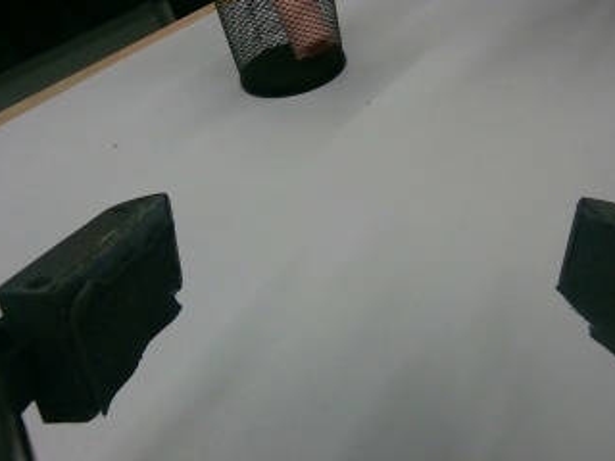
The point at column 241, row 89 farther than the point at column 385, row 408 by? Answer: around 19.1 cm
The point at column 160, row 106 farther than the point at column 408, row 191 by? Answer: around 12.9 cm
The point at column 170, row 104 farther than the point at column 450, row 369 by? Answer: around 19.4 cm
